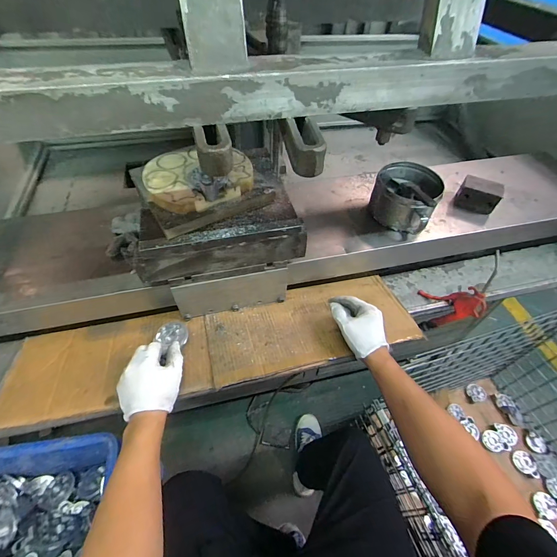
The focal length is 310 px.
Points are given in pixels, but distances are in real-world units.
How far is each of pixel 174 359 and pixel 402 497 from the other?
30.68 inches

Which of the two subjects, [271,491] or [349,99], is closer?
[349,99]

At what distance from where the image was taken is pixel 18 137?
0.26 metres

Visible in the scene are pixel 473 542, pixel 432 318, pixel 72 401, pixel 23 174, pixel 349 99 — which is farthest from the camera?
pixel 23 174

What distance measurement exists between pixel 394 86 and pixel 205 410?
1.19 meters

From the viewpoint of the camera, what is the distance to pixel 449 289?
75.1 cm

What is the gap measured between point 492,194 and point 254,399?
3.421 ft

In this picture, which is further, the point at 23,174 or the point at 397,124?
the point at 23,174

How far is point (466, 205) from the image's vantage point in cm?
74.2

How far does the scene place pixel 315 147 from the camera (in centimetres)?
27.1

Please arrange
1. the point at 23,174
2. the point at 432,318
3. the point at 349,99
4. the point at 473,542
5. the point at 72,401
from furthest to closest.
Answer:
the point at 23,174 → the point at 432,318 → the point at 72,401 → the point at 473,542 → the point at 349,99

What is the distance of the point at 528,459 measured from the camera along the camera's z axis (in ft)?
3.47

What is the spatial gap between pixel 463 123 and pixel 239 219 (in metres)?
1.11

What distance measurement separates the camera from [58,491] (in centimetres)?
60.7

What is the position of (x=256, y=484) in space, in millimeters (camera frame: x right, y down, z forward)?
(-79, 742, 1109)

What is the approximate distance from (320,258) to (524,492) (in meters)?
1.11

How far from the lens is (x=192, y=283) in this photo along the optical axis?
0.54m

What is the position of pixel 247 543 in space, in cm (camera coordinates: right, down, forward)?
(-5.8, 49.9, 57.9)

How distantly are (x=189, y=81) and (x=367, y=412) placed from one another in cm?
95.6

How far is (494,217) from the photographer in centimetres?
71.4

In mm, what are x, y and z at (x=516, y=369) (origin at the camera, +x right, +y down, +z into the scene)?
(907, 345, 1170)

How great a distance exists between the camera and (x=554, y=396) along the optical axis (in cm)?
111.7

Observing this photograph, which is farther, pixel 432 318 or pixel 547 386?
pixel 547 386
